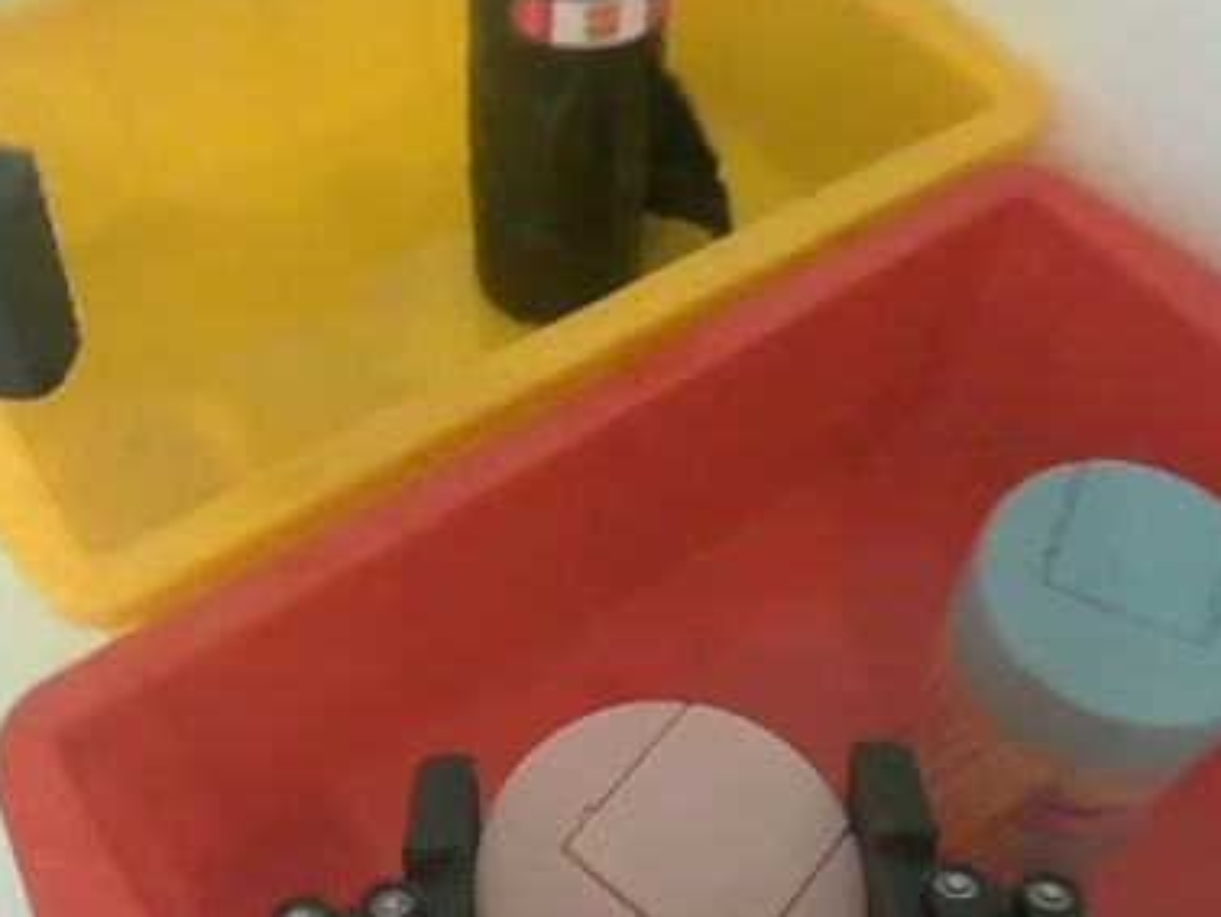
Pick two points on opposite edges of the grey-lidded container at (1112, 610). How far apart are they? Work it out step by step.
True size ≈ 4.6 cm
Edge pixels: (972, 562), (1186, 769)
Size in the image = √((1186 − 972)² + (769 − 562)²) = 298 px
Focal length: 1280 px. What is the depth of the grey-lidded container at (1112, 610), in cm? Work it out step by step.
Depth = focal length × true size ÷ size in the image = 1280 × 4.6 ÷ 298 = 19.8 cm
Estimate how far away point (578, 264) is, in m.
0.31
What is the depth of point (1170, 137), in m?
0.27
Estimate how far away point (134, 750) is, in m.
0.21
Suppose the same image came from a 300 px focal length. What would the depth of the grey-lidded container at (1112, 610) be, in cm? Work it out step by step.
Depth = focal length × true size ÷ size in the image = 300 × 4.6 ÷ 298 = 4.6 cm
